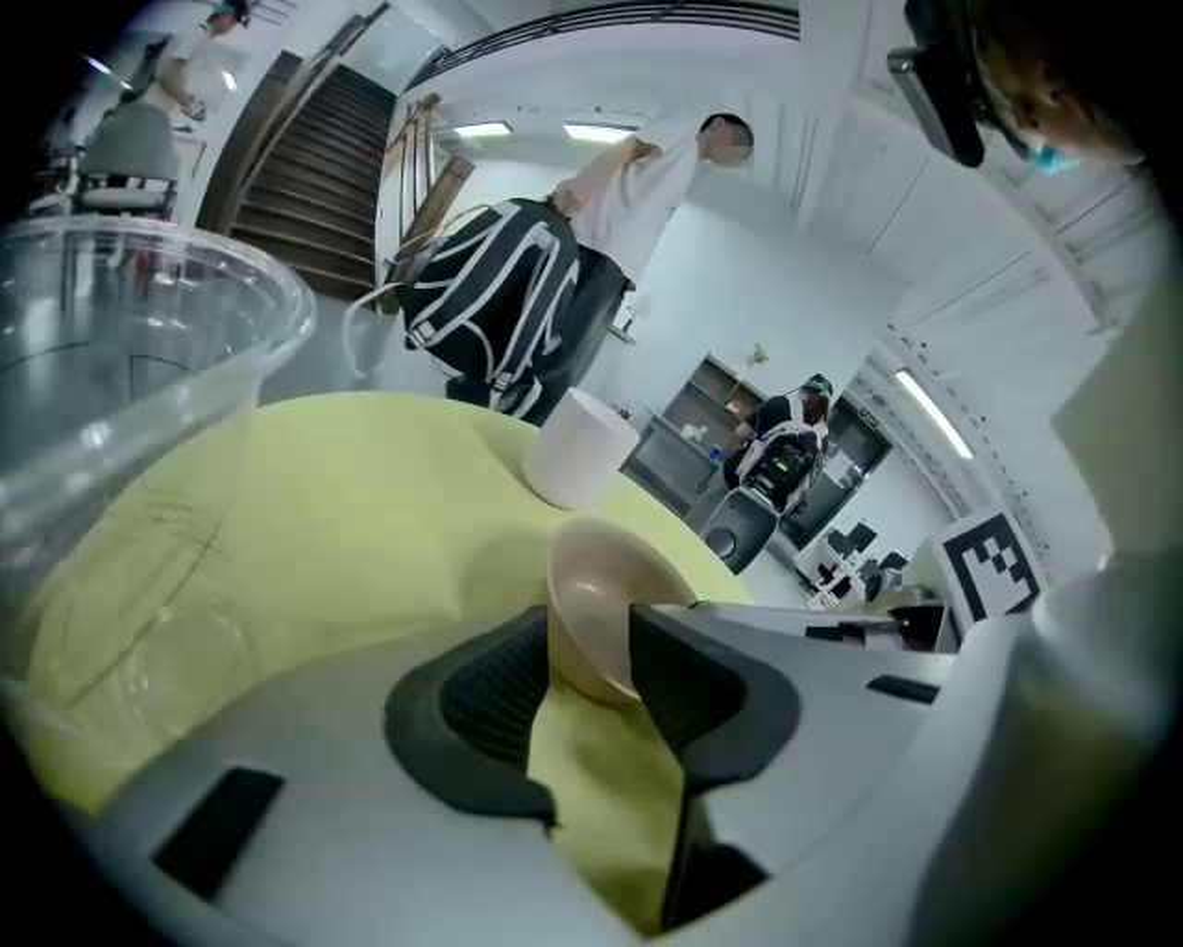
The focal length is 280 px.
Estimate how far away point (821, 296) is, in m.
1.483
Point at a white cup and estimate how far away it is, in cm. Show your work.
Pixel: (575, 448)
Endpoints: (540, 428), (610, 476)
Apparent size = sqrt((610 - 540)**2 + (476 - 428)**2) = 85 px
Physical size ~ 7.5 cm
Distance = focal length * physical size / apparent size = 280 * 7.5 / 85 = 24.7 cm
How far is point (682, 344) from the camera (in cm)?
195.9
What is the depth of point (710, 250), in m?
1.752
